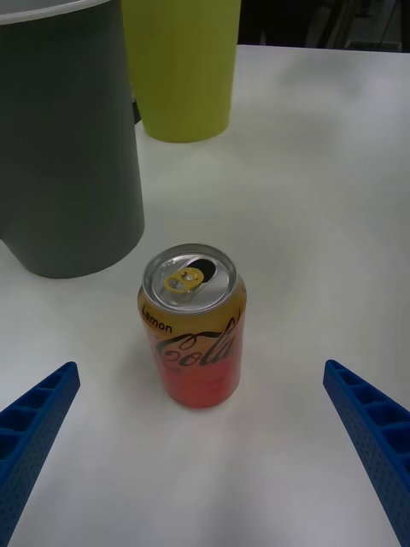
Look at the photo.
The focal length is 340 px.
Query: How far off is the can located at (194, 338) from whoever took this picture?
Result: The camera is 18.4 cm from the can located at (194, 338).
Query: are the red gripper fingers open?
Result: They look open, but they're blue, not red.
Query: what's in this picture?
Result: A wrist-camera view of a gold and red lemon cola can on a white tabletop, with a dark grey container and a yellow-green one behind it and blue gripper fingers at the edges.
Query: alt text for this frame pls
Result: An opened soda can stands on a white surface between two blue gripper fingers, with two containers behind it.
